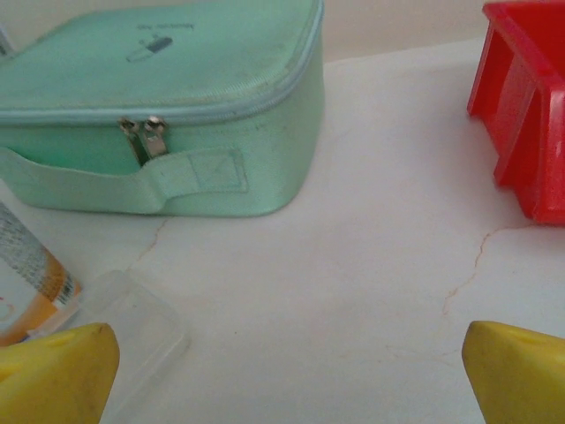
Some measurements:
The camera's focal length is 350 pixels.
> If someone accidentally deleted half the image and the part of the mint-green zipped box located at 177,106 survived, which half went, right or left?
right
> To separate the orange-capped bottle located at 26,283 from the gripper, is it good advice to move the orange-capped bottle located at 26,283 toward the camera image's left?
yes
